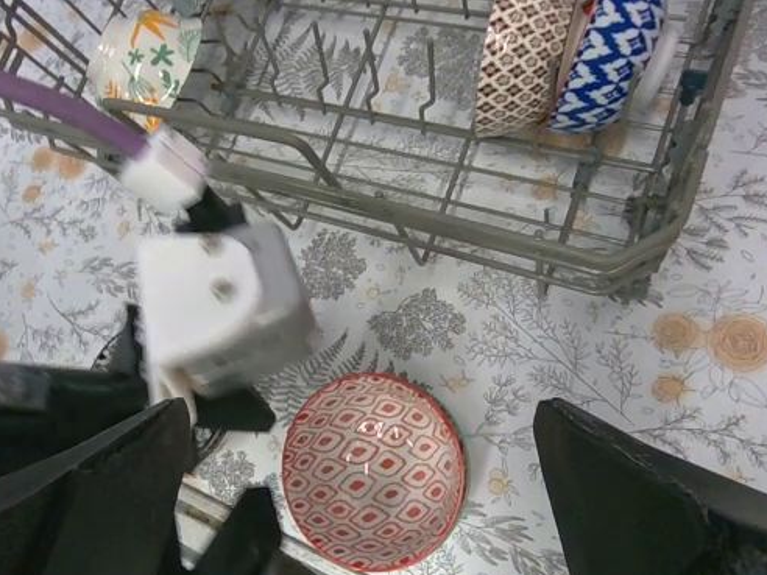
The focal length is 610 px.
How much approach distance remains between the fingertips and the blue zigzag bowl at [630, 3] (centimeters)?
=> 27.3
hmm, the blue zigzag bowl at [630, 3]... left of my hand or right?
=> right
